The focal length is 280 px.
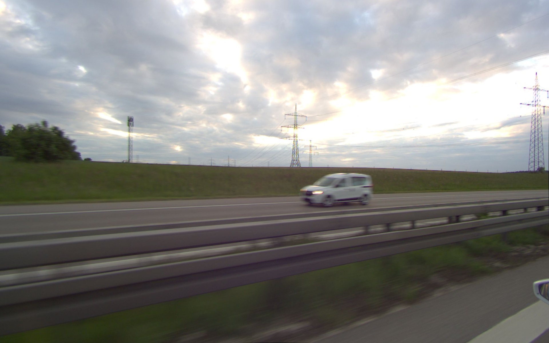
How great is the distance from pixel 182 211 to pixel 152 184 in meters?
10.2

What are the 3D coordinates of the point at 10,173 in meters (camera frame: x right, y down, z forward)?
(-17.81, -0.02, 18.82)

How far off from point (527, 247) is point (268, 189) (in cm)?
1901

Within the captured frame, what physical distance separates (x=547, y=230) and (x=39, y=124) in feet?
107

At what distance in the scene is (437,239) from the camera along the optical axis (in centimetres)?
447

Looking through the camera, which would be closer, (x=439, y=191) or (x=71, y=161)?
(x=71, y=161)

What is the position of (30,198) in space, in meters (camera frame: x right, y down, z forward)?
(-13.11, 1.27, 14.97)

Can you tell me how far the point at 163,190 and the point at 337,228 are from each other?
62.3 feet

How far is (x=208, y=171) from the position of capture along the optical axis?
86.0ft

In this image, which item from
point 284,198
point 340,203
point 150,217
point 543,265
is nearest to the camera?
point 543,265

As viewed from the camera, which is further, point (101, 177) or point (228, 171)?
point (228, 171)

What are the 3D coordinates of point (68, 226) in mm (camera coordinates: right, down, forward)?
(-6495, 1583, 8784)

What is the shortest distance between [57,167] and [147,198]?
410 inches

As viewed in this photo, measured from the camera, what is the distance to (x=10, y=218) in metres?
9.84

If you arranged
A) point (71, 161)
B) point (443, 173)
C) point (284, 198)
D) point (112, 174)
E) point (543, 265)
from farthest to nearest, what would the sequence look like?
point (443, 173), point (71, 161), point (112, 174), point (284, 198), point (543, 265)

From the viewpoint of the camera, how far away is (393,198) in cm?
1776

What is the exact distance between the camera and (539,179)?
5966cm

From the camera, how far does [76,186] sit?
1794cm

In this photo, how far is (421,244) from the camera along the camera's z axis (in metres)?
4.20

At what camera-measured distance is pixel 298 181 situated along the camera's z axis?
2874 cm

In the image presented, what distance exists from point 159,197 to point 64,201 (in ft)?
15.1

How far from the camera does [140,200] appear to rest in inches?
629

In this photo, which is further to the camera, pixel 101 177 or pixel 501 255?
pixel 101 177
